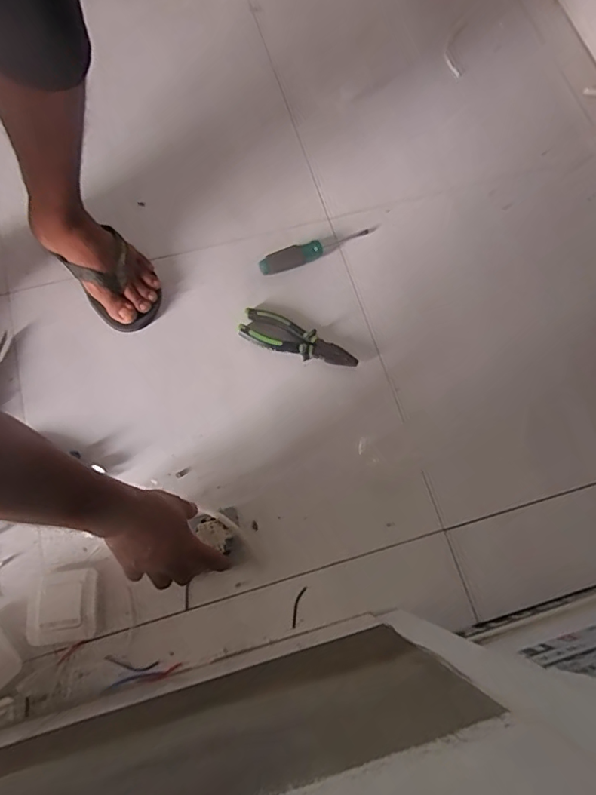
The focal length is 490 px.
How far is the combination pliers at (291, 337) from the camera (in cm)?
71.5
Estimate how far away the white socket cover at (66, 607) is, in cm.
59.9
